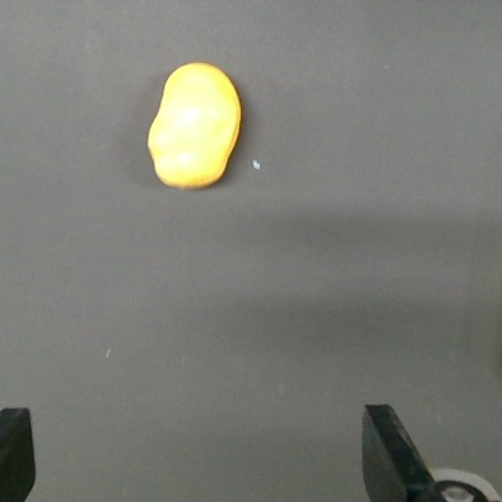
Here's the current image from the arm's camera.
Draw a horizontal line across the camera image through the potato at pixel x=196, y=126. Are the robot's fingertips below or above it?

Below.

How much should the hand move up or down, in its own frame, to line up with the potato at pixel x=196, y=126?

Up 0.114 m.

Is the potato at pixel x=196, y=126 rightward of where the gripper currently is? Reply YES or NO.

NO.

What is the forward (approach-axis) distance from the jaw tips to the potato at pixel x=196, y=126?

0.251 m.

